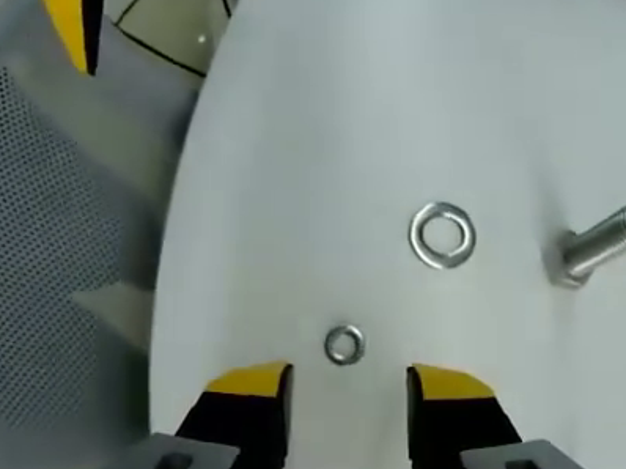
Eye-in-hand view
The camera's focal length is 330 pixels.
the small washer located at (343, 345) measured width = 19 mm
the large upright bolt located at (601, 243) ↔ the large washer located at (445, 235) distance = 79 mm
